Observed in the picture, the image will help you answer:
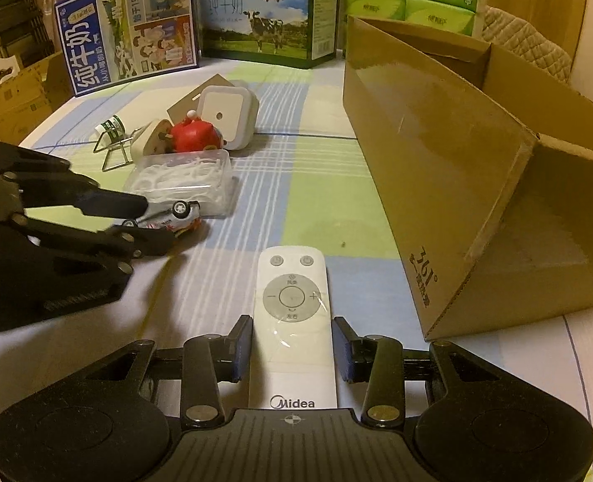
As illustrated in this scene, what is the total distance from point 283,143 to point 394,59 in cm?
16.3

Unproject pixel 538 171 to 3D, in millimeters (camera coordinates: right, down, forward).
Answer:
(80, -24, 78)

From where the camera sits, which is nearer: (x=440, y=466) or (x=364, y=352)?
(x=440, y=466)

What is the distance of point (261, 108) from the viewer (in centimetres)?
37.2

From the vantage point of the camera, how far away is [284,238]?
0.718 ft

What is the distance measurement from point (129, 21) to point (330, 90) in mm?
403

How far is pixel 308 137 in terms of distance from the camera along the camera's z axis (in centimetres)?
32.3

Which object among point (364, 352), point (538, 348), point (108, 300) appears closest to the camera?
point (364, 352)

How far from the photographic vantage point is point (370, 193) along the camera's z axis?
257mm

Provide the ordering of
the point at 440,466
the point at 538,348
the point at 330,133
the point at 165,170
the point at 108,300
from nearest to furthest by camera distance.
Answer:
the point at 440,466, the point at 108,300, the point at 538,348, the point at 165,170, the point at 330,133

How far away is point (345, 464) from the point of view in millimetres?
43

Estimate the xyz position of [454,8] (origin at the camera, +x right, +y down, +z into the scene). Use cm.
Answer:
(26.3, -38.8, 35.6)

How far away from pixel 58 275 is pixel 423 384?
0.557 ft

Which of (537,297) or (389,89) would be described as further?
(389,89)

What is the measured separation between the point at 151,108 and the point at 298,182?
28.7 cm

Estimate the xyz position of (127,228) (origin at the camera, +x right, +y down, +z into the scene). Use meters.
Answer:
(-0.095, -0.007, 0.156)

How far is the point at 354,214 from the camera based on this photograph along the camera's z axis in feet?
0.780

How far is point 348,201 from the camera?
0.249m

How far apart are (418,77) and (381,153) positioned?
3.68 inches

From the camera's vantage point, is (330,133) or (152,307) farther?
(330,133)

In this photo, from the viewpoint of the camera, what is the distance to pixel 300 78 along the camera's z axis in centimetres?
46.2

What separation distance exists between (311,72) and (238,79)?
12.8 cm

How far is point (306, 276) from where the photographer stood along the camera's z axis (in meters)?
0.159
